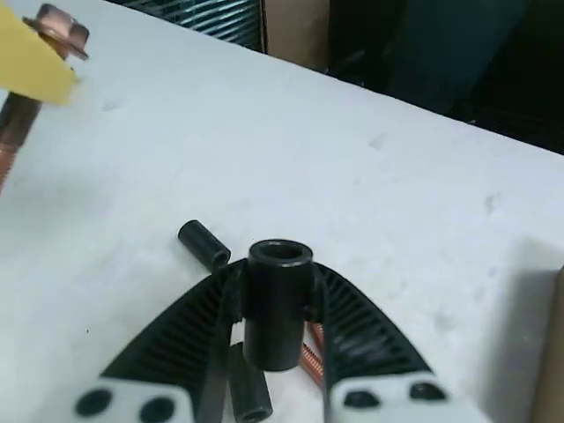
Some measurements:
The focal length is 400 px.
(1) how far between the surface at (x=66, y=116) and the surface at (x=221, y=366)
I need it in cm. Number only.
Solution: 33.5
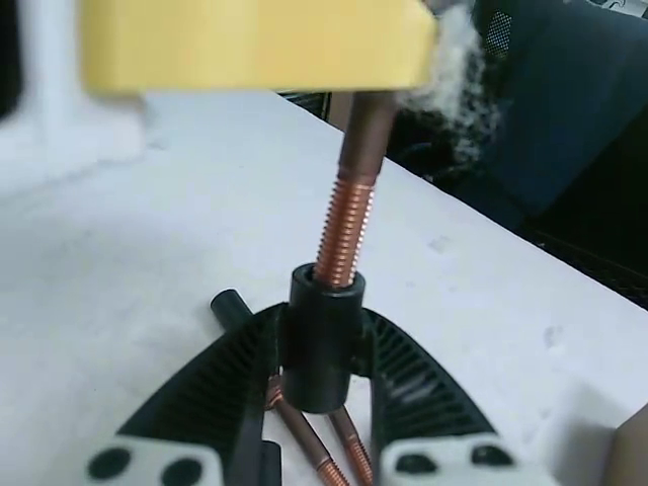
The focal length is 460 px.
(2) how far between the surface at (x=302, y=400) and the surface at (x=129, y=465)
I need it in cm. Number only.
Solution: 5.8
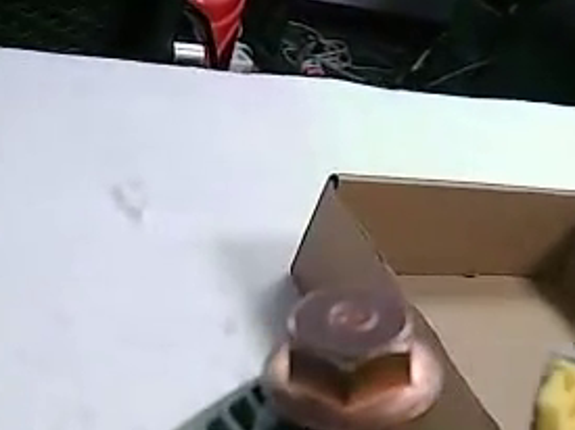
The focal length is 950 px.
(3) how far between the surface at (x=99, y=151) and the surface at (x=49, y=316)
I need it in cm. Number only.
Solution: 9.5
